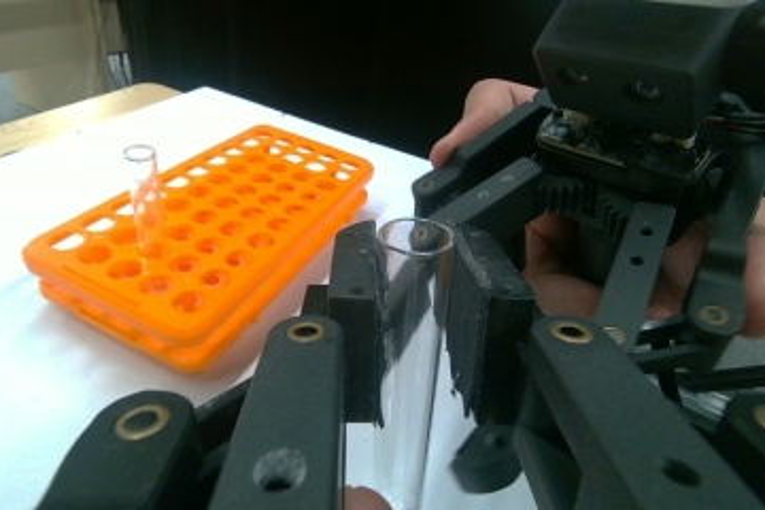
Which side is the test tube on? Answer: left
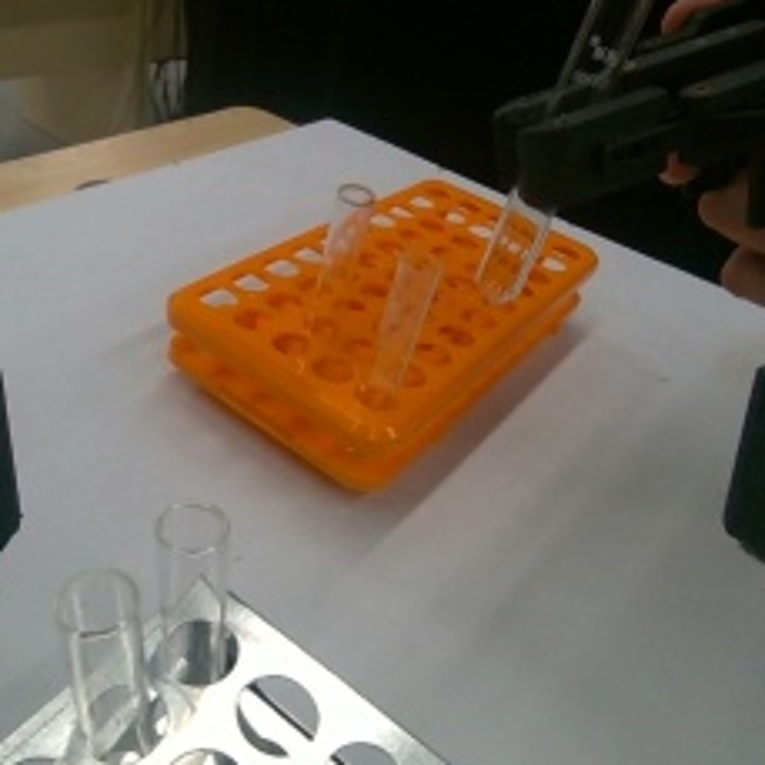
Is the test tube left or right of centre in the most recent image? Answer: left
